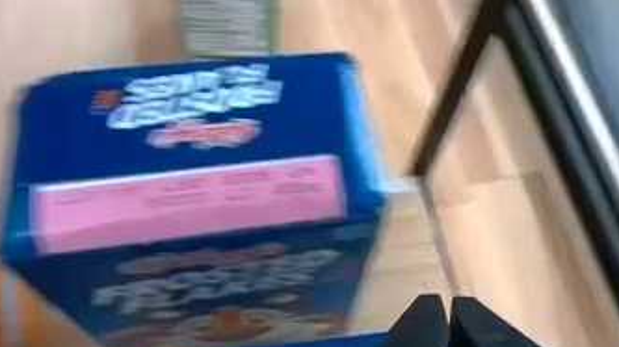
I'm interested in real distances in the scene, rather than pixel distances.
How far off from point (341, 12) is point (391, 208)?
0.518 ft

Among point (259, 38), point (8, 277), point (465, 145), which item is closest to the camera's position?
point (8, 277)

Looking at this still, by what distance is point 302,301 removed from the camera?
16.1cm

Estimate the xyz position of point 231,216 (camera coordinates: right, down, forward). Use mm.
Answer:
(-14, 8, 119)

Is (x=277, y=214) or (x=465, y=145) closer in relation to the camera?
(x=277, y=214)

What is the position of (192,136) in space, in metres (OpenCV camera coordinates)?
(-0.022, -0.007, 0.125)

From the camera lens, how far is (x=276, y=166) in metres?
0.122

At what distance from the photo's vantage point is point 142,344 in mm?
171

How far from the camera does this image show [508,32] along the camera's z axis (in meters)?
0.356

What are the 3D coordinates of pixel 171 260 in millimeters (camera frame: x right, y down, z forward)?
(-27, 18, 126)

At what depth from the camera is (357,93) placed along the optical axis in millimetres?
135

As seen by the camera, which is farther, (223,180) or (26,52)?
(26,52)

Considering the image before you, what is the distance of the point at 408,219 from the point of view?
0.835ft

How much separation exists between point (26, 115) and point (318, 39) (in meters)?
0.246

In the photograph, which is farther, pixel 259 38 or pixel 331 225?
pixel 259 38

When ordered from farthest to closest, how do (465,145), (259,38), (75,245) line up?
(465,145), (259,38), (75,245)

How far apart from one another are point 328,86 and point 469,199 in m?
0.197

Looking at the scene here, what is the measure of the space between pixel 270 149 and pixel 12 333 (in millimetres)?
125

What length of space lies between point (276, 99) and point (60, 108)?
42 millimetres

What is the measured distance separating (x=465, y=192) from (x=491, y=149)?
0.033 m

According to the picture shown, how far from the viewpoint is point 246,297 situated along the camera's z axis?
0.498 ft

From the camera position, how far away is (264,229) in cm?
11.9

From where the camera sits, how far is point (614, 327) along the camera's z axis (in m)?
0.278
